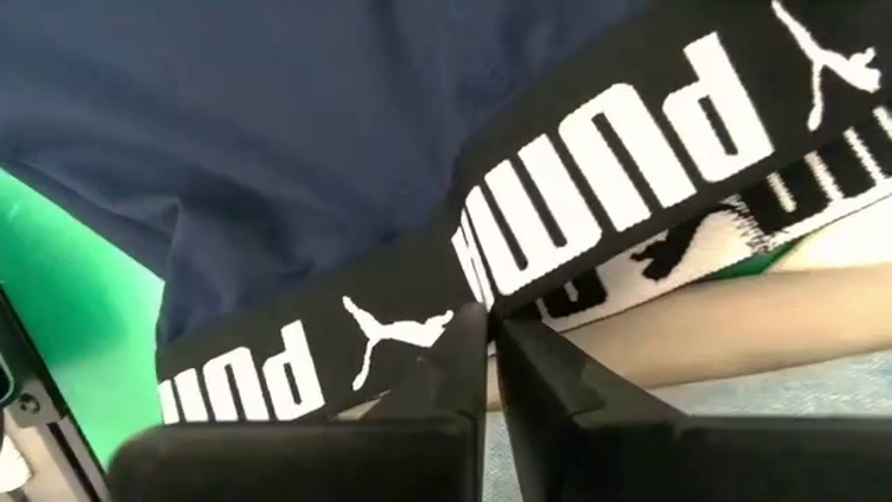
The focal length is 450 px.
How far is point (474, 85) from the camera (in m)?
0.11
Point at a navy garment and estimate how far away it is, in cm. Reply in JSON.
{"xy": [240, 130], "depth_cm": 13.0}
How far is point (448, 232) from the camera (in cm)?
12.1
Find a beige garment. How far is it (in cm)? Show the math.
Position in the image: (770, 321)
Edge pixels: (725, 280), (738, 374)
Apparent size = √((738 - 725)² + (374 - 280)²) = 95 px
Actual size ≈ 2.2 cm
Distance from the camera = focal length × actual size / apparent size = 450 × 2.2 / 95 = 10.4 cm
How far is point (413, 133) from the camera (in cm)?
12.2
